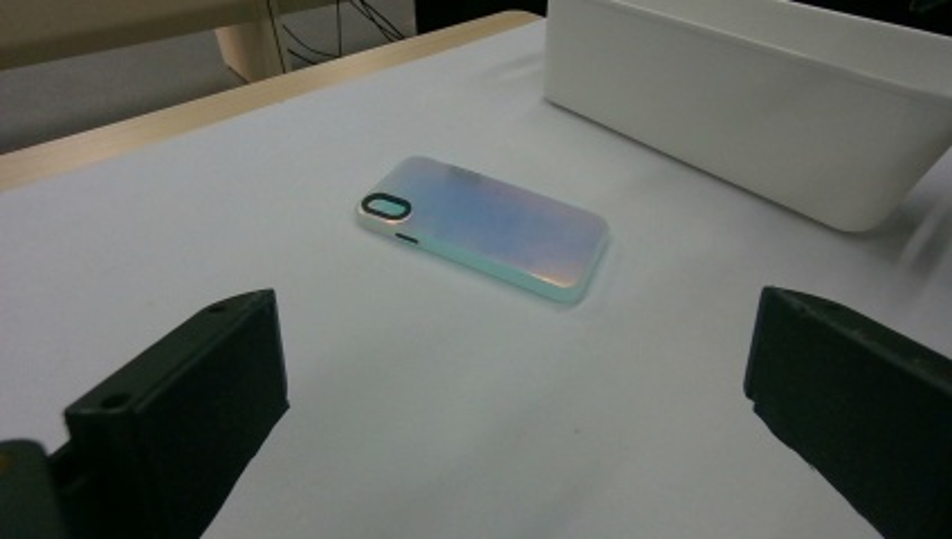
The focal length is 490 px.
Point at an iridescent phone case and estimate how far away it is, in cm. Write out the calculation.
Pixel: (495, 225)
Opposite edges: (380, 182), (598, 267)
Size in pixels = √((598 − 380)² + (267 − 182)²) = 234 px
Physical size ≈ 15.0 cm
Distance from the camera = focal length × physical size ÷ size in pixels = 490 × 15.0 ÷ 234 = 31.4 cm
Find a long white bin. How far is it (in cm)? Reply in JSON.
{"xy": [728, 124], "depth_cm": 32.2}
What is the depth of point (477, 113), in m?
0.412
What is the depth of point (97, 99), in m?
1.784
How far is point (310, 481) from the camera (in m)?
0.192
